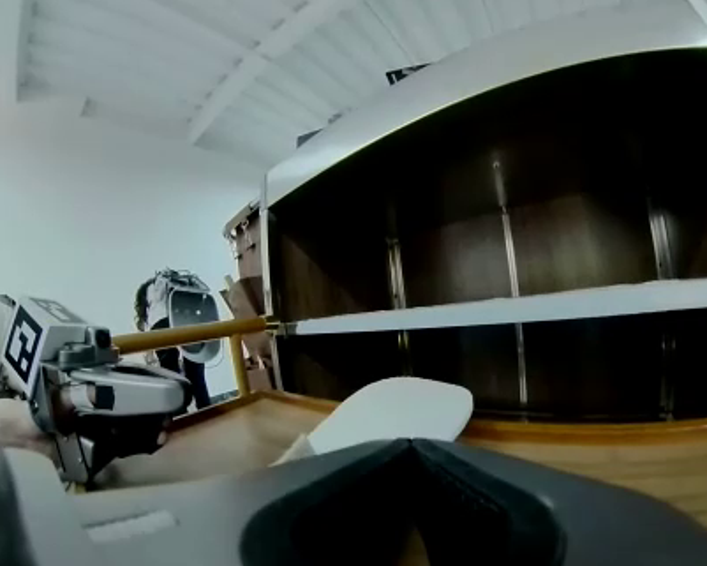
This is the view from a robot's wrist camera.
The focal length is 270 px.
Operator: farther from camera: the spot at [245, 186] or the spot at [293, 429]?
Robot: The spot at [245, 186]
Operator: Find which of the spot at [459, 254] and the spot at [258, 461] lies farther from the camera.
Robot: The spot at [459, 254]
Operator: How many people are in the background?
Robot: There is one person visible in the background.
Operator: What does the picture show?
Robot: A wide-angle view from a gripper shows a dark open cabinet with a pale shelf, a wooden surface, another gripper-like device on the left, and a person in the background.
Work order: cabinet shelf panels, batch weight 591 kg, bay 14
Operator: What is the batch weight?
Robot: The batch weight is 591 kg.
Operator: Compared with the spot at [595, 223], is the point near [554, 307] farther from the camera?
Robot: No
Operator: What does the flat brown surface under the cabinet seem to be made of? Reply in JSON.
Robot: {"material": "wood"}
